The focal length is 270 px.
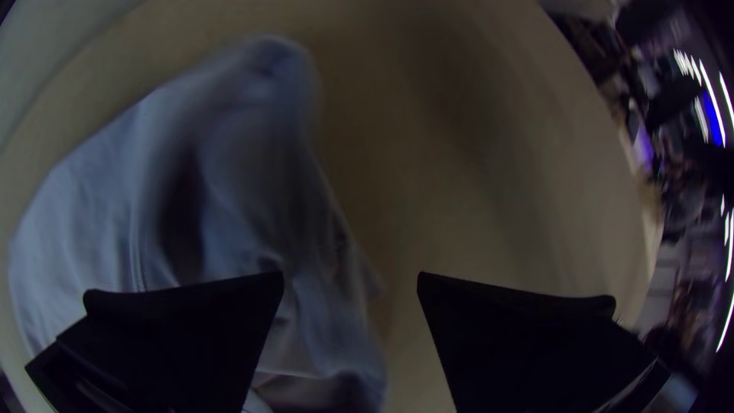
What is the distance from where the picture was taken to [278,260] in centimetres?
14.8

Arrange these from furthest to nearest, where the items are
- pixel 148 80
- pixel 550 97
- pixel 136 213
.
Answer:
pixel 550 97
pixel 148 80
pixel 136 213

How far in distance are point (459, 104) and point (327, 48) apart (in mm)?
120

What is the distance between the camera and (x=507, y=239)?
0.191 metres

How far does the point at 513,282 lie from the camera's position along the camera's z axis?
0.615 feet

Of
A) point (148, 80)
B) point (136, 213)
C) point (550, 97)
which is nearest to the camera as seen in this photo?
point (136, 213)

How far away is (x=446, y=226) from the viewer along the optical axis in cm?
18.3

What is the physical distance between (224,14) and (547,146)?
0.352 meters

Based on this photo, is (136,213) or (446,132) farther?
(446,132)

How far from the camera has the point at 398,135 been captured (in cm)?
18.6

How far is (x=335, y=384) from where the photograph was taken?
147mm

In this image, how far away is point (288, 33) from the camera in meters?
0.184

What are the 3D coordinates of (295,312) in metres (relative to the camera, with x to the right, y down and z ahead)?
(-0.033, 0.061, 0.147)

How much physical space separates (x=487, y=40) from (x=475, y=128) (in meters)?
0.135

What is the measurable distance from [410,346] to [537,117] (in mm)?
259

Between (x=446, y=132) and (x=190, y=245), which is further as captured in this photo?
(x=446, y=132)

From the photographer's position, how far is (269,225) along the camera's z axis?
149 millimetres

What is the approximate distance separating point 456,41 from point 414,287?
23.8cm

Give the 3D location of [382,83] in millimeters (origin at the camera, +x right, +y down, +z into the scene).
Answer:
(25, -99, 191)

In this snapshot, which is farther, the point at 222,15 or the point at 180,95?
the point at 222,15

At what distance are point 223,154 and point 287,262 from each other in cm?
7.8

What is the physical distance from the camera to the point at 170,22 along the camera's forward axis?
16.7 cm

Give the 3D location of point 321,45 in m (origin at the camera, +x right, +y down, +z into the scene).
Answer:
(-0.024, -0.136, 0.187)
